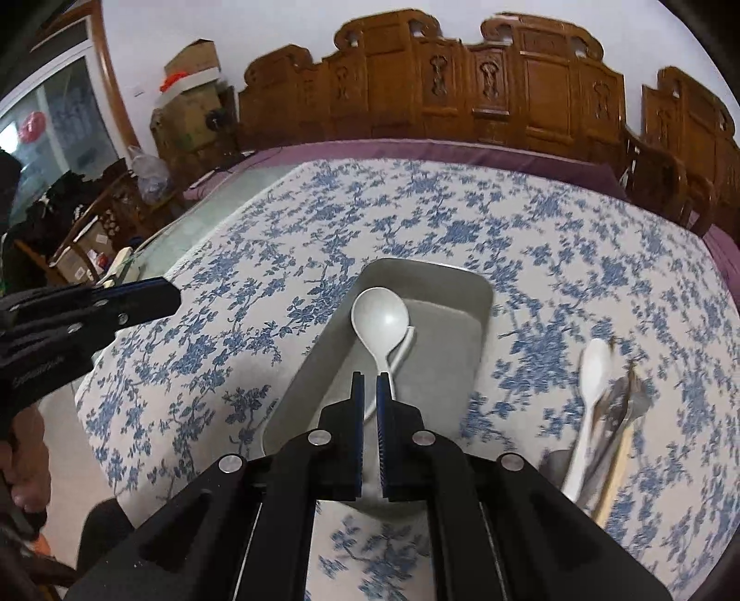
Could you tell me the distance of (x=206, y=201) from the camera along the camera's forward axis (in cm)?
68.0

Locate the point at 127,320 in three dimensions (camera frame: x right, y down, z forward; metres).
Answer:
(-0.121, 0.004, 0.105)

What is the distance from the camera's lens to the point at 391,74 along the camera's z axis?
94.7cm

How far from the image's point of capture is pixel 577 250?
0.311 meters

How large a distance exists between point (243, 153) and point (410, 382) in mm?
1870

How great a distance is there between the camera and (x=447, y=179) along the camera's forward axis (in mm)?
489

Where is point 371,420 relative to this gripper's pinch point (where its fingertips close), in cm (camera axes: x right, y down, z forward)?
(0.1, 5.3, 9.3)

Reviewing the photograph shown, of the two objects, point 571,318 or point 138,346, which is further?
point 138,346

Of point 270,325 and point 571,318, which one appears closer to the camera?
point 571,318

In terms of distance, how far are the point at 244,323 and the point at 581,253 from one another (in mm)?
454

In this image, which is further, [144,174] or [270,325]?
[144,174]

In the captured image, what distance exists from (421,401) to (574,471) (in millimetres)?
142

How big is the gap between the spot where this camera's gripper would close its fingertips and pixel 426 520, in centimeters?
12.3

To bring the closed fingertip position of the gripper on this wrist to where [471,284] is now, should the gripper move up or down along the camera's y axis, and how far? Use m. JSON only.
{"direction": "up", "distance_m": 0.061}

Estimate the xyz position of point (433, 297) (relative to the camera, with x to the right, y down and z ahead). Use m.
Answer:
(0.065, -0.014, 0.281)

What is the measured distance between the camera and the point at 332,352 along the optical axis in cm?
24.2

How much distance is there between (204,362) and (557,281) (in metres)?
0.427

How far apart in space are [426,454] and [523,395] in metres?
0.182

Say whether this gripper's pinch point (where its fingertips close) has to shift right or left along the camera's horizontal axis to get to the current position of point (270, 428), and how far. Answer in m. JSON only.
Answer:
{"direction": "left", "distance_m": 0.069}

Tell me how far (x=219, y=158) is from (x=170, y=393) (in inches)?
67.65

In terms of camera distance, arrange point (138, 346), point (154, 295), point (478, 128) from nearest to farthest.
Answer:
point (154, 295)
point (138, 346)
point (478, 128)

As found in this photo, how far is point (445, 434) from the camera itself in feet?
0.661

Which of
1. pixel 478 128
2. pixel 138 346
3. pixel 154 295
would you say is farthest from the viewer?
pixel 478 128

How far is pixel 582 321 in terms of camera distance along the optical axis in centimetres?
24.0

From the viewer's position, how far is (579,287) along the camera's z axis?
0.885 ft

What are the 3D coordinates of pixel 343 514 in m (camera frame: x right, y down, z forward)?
(-0.019, 0.151, 0.173)

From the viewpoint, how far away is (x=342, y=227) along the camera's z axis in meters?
0.427
